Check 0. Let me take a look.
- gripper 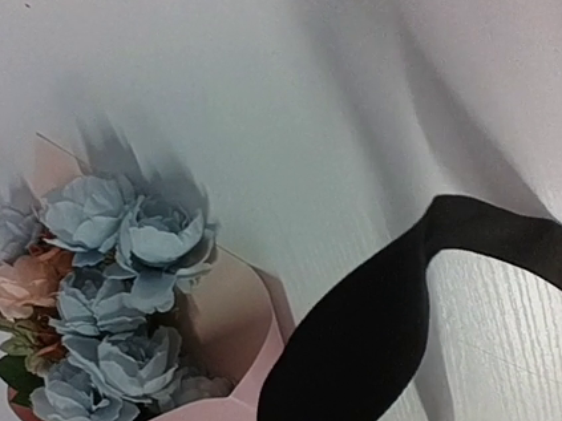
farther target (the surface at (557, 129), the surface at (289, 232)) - The surface at (289, 232).
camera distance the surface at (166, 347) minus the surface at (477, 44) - 8.6 cm.
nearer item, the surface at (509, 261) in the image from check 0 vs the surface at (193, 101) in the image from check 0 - The surface at (509, 261) in the image from check 0.
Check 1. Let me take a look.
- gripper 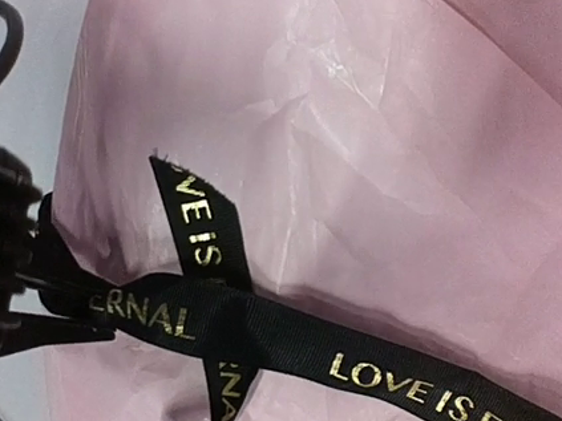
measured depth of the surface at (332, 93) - 12.7 cm.
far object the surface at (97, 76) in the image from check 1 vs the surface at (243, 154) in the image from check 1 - The surface at (97, 76) in the image from check 1.
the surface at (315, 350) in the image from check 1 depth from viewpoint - 13.9 cm.
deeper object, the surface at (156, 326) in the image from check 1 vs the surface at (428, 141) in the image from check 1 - The surface at (156, 326) in the image from check 1.
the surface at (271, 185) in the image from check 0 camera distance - 22.8 cm.
